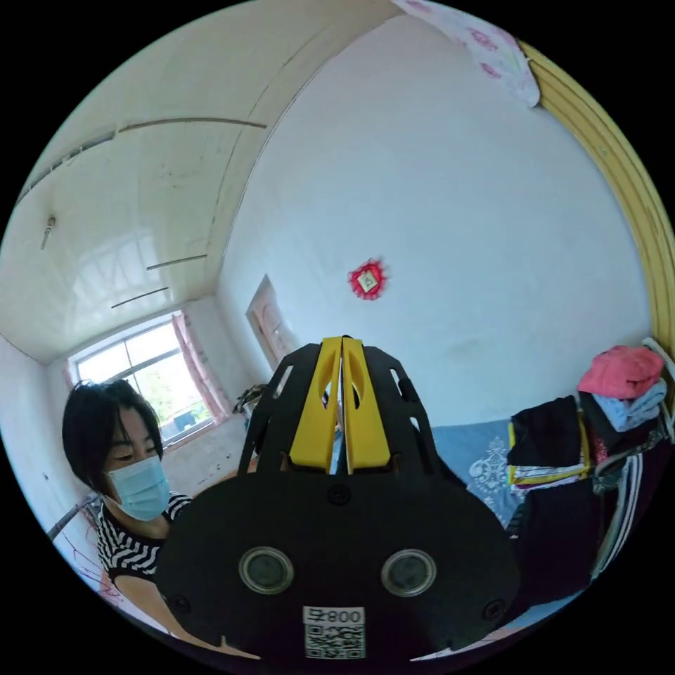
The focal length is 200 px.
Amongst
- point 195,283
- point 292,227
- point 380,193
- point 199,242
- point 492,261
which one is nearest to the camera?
point 492,261

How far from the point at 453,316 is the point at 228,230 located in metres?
2.798

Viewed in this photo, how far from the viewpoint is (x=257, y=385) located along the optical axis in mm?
3184

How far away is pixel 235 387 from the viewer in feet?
10.415

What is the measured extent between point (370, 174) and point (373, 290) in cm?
71.4

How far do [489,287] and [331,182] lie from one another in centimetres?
114.7

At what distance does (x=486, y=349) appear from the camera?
2.719 ft

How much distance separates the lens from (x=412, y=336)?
109.6cm

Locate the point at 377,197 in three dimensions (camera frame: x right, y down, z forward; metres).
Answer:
(0.208, -0.819, 0.927)

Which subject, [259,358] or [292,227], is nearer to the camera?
[292,227]

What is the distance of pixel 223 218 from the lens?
1911 mm

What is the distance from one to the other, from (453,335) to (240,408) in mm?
2953

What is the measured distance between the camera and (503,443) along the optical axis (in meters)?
0.696

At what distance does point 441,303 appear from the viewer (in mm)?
925

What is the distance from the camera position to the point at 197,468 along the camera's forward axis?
2.455m

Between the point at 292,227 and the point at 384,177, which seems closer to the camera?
the point at 384,177

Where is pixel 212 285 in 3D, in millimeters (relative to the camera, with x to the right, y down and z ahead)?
(-2427, -1075, 3201)

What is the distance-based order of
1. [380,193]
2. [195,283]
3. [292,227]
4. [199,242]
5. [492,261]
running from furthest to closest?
[195,283] → [199,242] → [292,227] → [380,193] → [492,261]

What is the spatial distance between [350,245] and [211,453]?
3.756m

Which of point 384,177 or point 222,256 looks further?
point 222,256

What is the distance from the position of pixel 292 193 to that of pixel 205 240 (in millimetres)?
1632

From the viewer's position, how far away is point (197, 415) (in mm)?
2903

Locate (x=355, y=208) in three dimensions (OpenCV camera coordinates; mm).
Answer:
(92, -814, 1038)
